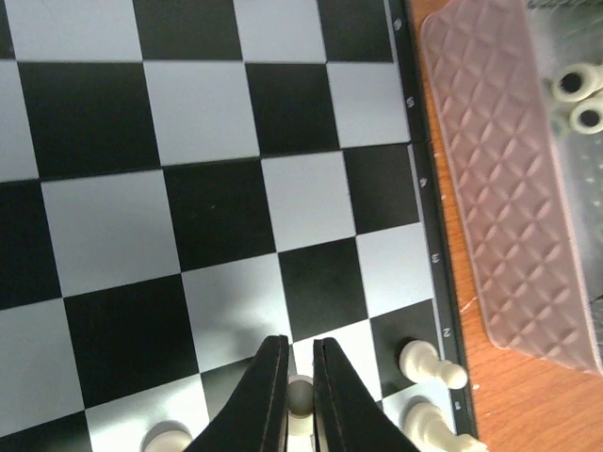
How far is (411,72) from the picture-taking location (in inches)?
5.93

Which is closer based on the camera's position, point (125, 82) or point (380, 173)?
point (125, 82)

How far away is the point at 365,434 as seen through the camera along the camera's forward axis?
0.053m

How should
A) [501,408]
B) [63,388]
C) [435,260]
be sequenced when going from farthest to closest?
[501,408]
[435,260]
[63,388]

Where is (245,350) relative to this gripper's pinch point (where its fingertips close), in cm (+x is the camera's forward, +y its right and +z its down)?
(2.4, -1.9, 0.5)

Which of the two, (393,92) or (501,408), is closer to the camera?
(393,92)

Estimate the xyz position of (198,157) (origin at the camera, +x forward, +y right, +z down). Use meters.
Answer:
(0.115, -0.031, -0.022)

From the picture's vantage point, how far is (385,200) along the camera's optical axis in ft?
0.469

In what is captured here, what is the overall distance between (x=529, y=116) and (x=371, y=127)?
0.058 m

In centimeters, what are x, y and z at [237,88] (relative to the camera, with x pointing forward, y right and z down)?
(12.1, -2.0, -4.5)

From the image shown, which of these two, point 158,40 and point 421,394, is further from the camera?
point 421,394

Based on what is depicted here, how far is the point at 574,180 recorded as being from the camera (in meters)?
0.214

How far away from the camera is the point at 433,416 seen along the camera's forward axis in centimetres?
13.9

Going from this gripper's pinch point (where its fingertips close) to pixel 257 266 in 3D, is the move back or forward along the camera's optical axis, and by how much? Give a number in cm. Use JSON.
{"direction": "forward", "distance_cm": 2.6}

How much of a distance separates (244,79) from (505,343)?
0.166m

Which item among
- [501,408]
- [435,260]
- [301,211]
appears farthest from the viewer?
[501,408]

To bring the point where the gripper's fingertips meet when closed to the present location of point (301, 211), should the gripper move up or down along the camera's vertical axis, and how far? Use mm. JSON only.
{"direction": "up", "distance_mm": 40}

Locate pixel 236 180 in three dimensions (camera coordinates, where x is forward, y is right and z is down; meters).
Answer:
(0.120, -0.020, -0.015)

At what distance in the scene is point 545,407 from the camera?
0.201 metres

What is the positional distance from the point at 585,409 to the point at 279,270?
0.217 m

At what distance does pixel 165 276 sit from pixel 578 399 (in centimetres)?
24.2

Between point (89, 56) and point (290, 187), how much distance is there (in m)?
0.071

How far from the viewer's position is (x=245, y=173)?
121 millimetres

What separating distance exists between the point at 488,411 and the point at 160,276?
174 mm

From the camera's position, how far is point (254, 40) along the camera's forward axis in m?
0.124

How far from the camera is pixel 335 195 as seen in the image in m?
0.134

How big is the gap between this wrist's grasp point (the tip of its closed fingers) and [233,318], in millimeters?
32
